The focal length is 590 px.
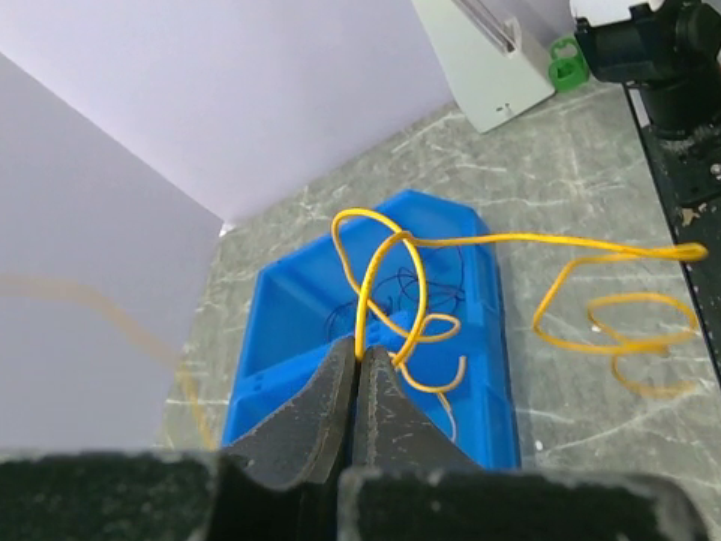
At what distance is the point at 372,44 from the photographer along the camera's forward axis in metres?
0.799

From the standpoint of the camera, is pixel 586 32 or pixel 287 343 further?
pixel 287 343

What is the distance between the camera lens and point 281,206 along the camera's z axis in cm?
97.4

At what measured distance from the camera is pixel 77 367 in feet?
2.577

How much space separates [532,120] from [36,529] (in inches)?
27.37

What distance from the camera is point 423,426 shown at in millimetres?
91

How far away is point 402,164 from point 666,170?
0.372 m

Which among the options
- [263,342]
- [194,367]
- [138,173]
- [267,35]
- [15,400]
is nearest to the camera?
[263,342]

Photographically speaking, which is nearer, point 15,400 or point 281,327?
point 281,327

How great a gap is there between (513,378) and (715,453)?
0.166 metres

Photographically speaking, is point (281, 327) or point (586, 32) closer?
point (586, 32)

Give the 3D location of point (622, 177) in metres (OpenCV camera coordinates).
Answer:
(0.244, -0.086, 0.535)

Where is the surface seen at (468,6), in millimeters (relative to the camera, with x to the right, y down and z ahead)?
(114, -277, 617)

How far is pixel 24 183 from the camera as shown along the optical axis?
823 millimetres

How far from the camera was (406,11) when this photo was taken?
759 millimetres

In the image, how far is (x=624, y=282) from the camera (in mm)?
473

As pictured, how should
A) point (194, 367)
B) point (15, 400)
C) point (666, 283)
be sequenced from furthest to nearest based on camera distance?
point (194, 367) > point (15, 400) > point (666, 283)

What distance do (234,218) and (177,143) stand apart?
0.174 m

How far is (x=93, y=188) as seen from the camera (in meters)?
0.906

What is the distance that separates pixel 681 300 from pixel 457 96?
0.363 metres

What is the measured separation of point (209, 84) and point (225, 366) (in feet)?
1.344

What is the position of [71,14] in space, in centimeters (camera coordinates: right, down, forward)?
(-38.9, -34.5, 81.2)

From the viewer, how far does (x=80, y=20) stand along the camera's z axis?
32.19 inches
